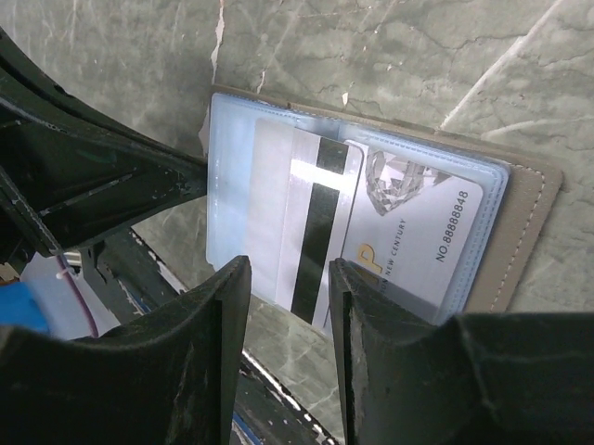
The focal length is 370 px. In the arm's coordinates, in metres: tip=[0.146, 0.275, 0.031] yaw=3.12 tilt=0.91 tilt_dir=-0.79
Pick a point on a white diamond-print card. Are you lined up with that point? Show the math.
White diamond-print card: at (415, 210)
Where the gripper would land if it went straight down: (314, 253)
Error right in the image ≈ 0.042 m
Error up in the image ≈ 0.027 m
Image right, in the arm's axes = (cos(yaw), sin(yaw)) = (cos(3.12), sin(3.12)) = (-1.000, 0.022)
Image up, in the arm's axes = (-sin(yaw), cos(yaw)) = (-0.022, -1.000)
Move = error right × image right + error up × image up = 0.042 × (-1.000, 0.022) + 0.027 × (-0.022, -1.000) = (-0.043, -0.026) m
Target = tip + move = (0.146, 0.275) + (-0.043, -0.026) = (0.103, 0.249) m
Distance to move = √((-0.043)² + (-0.026)²) = 0.050 m
Lined up (within 0.02 m)? 0.050 ≥ 0.02, so no
